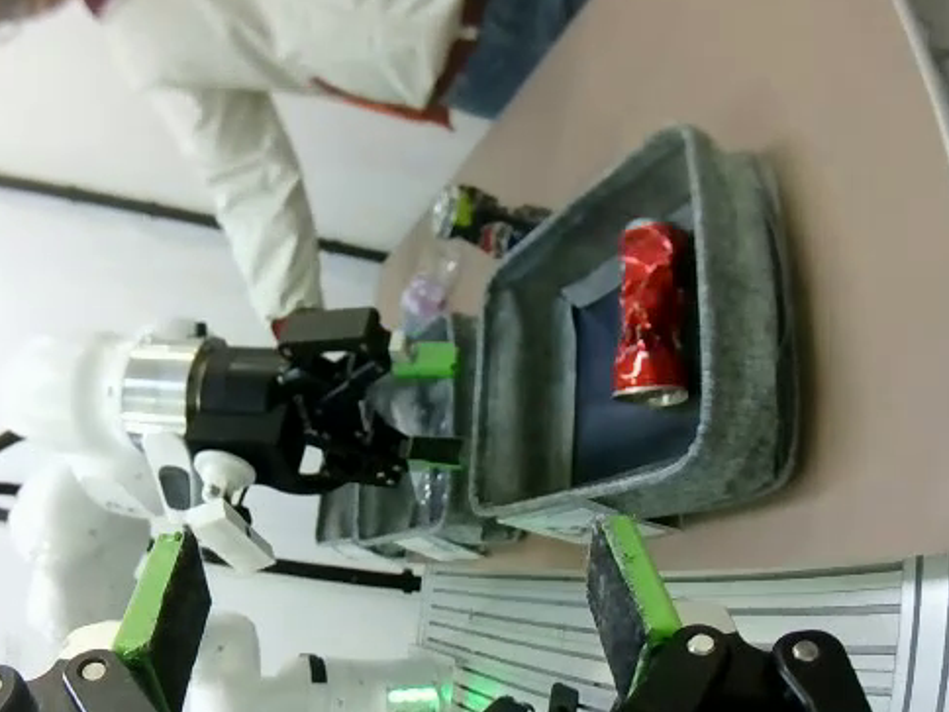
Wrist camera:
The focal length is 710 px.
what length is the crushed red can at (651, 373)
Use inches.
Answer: 4.7
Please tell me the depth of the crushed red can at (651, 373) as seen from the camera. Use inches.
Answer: 16.5
